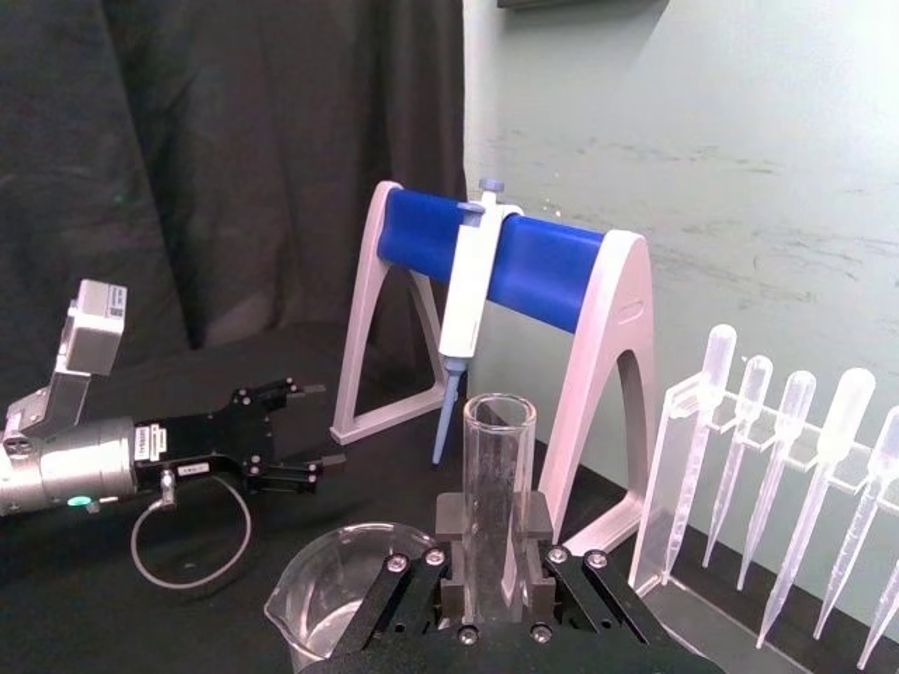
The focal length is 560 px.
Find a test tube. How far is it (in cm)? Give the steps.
Location: (503, 520)
Opposite edges: (465, 508), (527, 508)
Size in the image = 527 - 465 = 62 px
True size ≈ 1.6 cm
Distance from the camera = focal length × true size / size in the image = 560 × 1.6 / 62 = 14.5 cm
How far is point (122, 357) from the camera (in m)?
0.751
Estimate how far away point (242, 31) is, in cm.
70.9
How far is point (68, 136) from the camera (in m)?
0.630
